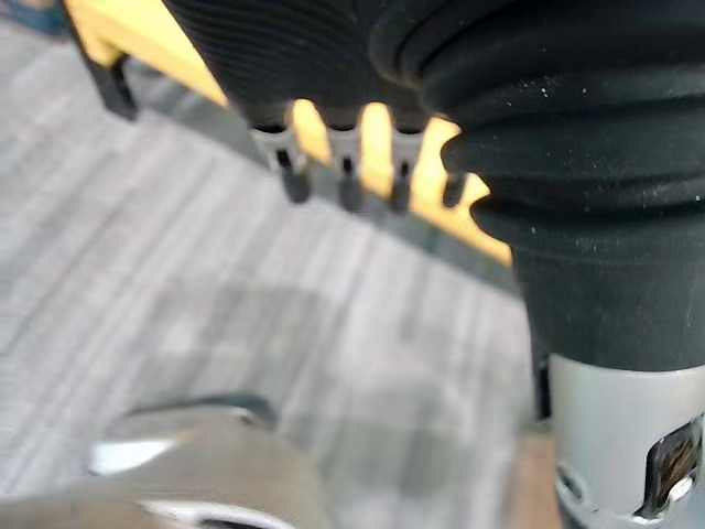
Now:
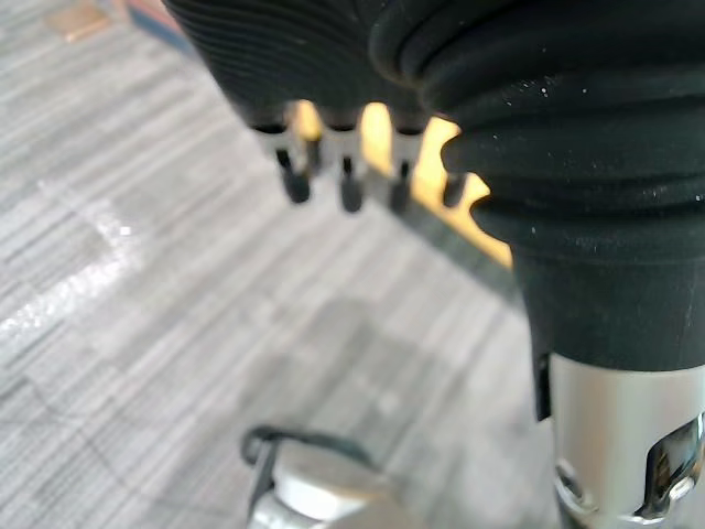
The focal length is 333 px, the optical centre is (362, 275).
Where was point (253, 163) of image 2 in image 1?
[39, 105]
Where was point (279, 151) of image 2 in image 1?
on the gripper
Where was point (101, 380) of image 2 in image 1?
out of view
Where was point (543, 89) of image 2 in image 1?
on the gripper
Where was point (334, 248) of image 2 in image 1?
[173, 193]
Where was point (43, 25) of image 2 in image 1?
out of view
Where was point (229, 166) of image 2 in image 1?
[6, 113]
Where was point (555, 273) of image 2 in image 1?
on the gripper
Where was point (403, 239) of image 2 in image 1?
[254, 173]
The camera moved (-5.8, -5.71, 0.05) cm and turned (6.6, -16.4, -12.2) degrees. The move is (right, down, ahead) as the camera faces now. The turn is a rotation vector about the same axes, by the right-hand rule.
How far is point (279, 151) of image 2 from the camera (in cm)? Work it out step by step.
In image 1: it moves with the camera, so can't triangulate
Estimated depth ≈ 13.8 cm
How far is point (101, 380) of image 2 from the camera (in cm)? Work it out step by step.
In image 1: out of view, so can't triangulate
Estimated depth ≈ 46.4 cm
